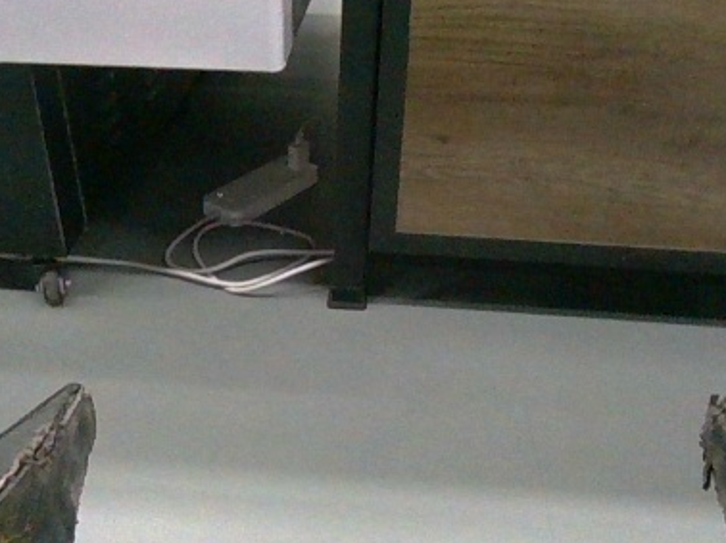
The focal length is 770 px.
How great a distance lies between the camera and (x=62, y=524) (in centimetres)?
8.9

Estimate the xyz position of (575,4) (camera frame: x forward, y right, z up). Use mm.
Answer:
(818, 226, 285)

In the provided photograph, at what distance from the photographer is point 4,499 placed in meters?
0.07

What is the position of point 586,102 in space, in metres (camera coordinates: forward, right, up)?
(0.877, 0.254, 0.193)

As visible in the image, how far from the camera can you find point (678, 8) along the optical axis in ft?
2.67

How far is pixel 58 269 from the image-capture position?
1016 millimetres

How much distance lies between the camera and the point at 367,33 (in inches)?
32.17

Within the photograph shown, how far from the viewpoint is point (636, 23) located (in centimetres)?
82.6

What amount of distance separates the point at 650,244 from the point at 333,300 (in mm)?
406

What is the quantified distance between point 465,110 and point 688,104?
25.0cm

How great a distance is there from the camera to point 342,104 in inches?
33.93

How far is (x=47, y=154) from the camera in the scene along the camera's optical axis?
0.92m

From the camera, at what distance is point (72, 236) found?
3.284 ft

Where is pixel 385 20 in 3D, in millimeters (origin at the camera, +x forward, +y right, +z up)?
(814, 23, 269)
